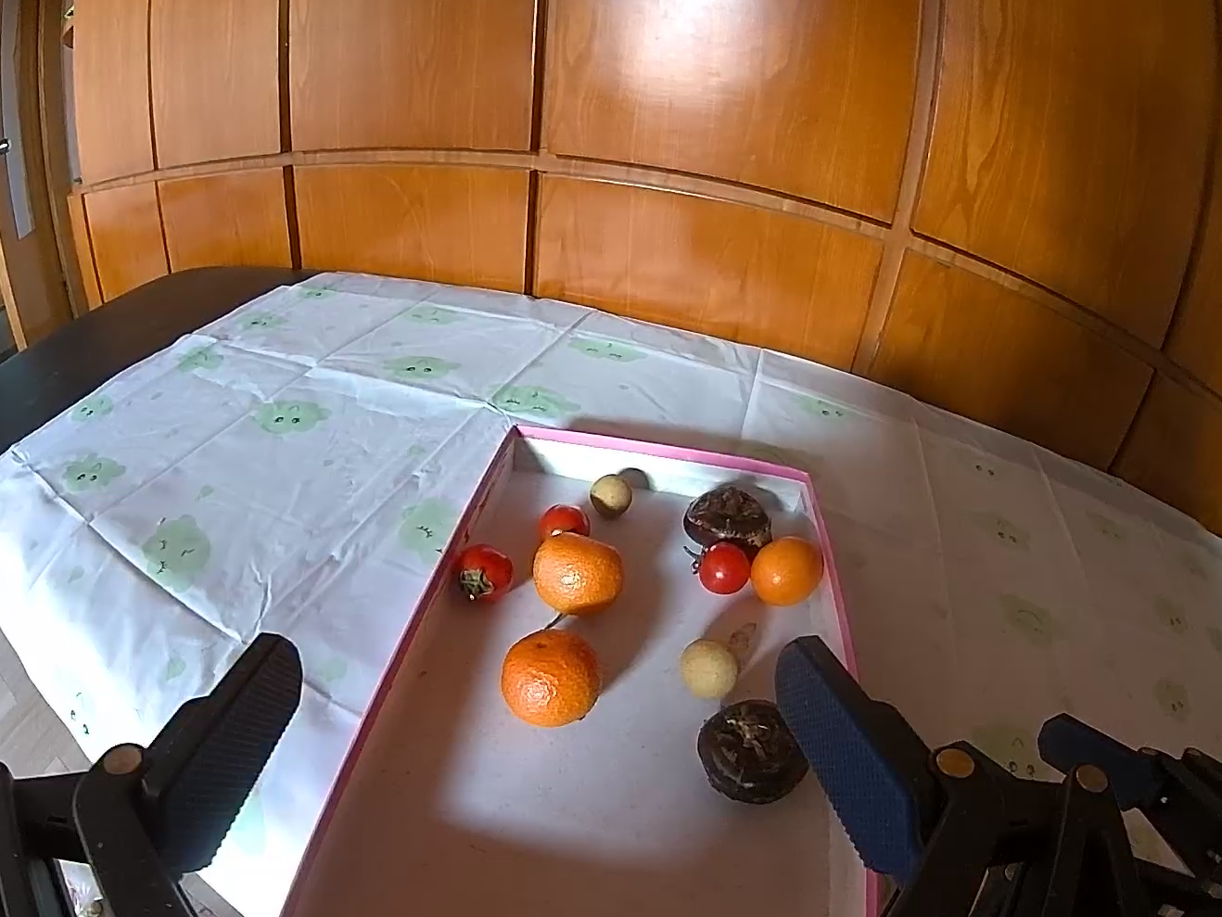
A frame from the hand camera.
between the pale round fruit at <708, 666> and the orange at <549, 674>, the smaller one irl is the pale round fruit.
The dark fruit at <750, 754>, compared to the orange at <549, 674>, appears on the right side in the image.
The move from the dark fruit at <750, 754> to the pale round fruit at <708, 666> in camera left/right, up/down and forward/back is 0.8 centimeters to the left, 2.4 centimeters up and 3.6 centimeters forward.
